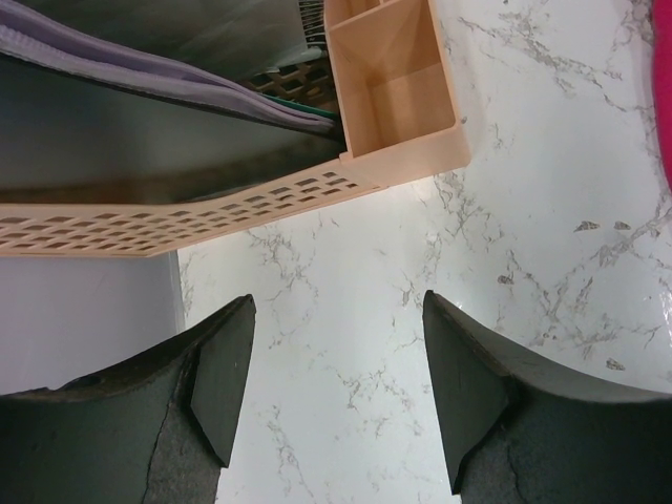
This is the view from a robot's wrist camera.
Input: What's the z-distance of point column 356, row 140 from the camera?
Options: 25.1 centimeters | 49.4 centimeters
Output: 25.1 centimeters
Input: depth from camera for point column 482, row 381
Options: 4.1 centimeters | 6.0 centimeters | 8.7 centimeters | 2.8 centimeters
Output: 8.7 centimeters
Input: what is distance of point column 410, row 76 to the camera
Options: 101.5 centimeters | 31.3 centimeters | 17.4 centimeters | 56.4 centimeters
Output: 31.3 centimeters
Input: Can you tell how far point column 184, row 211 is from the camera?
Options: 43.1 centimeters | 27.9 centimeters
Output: 27.9 centimeters
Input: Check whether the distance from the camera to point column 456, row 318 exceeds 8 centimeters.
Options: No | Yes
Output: Yes
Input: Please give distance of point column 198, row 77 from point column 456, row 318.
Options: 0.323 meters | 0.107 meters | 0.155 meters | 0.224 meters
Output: 0.107 meters
